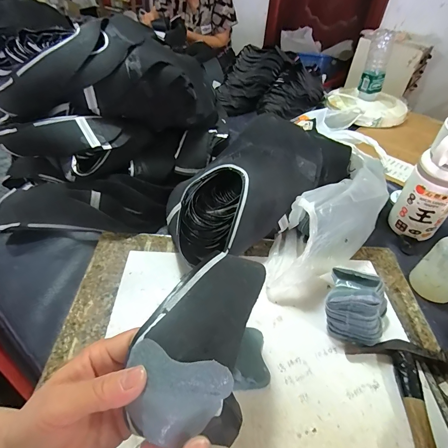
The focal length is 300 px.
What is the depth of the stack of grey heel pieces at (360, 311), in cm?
39.1
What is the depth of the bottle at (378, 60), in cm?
91.2
